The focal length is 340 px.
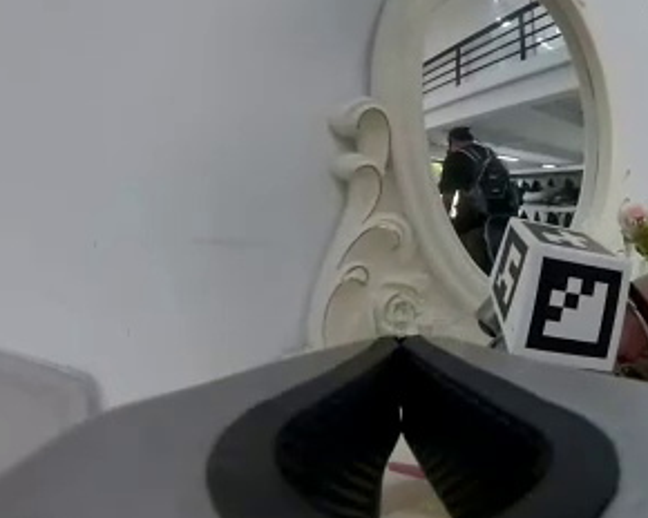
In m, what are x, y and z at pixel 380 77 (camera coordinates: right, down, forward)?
(0.062, -0.211, 0.351)

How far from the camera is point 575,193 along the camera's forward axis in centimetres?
55.8

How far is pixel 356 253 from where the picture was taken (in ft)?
1.220

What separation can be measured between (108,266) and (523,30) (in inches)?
28.57

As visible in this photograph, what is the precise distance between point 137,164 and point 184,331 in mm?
183

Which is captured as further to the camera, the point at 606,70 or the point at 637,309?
the point at 606,70

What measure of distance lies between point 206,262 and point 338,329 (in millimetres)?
157

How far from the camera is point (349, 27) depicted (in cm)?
35.8

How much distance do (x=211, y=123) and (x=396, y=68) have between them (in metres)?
0.218

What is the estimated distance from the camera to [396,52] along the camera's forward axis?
1.094 ft

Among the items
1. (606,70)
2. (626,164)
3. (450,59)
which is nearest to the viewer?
(450,59)

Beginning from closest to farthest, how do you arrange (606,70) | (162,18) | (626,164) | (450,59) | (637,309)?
1. (637,309)
2. (162,18)
3. (450,59)
4. (606,70)
5. (626,164)

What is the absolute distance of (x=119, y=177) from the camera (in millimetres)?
329

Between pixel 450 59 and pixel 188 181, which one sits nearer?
pixel 188 181

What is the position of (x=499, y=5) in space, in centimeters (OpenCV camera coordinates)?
(29.1, -42.7, 41.6)

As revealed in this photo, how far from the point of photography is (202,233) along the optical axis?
363 mm

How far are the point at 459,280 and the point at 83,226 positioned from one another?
16.85 inches

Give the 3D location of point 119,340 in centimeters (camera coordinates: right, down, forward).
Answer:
(-21.9, 9.4, 35.8)

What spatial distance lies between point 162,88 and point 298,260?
0.241 m

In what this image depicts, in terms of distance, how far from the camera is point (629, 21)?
1.745 feet

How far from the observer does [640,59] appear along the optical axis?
55.5 centimetres

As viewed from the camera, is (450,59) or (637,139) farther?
(637,139)

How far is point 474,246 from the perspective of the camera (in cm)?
43.9
